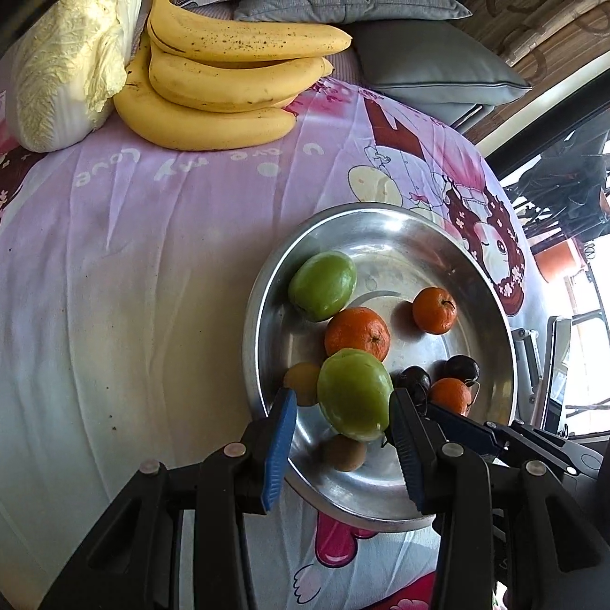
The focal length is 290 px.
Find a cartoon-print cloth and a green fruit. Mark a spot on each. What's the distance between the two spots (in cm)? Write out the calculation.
Cartoon-print cloth: pixel (116, 255), depth ~ 13.7 cm
Green fruit: pixel (355, 386), depth ~ 13.5 cm
Gap in the image plane ~ 16.5 cm
Depth gap = 13.7 - 13.5 = 0.2 cm
Distance = sqrt(gap in the image plane**2 + depth gap**2) = sqrt(16.5**2 + 0.2**2) = 16.5 cm
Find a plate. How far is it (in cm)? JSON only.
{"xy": [400, 253], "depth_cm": 23.8}
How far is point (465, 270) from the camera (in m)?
0.246
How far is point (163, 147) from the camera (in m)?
0.164
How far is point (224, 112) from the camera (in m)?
0.172
